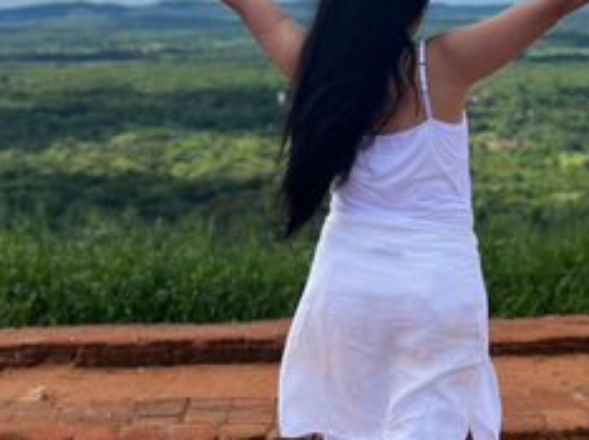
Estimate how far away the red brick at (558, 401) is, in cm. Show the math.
Opposite edges: (531, 393), (579, 407)
Physical size ≈ 17.8 cm
Apparent size = √((579 - 531)² + (407 - 393)²) = 50 px
Focal length ≈ 920 px
Depth = focal length · physical size / apparent size = 920 · 17.8 / 50 = 327.5 cm
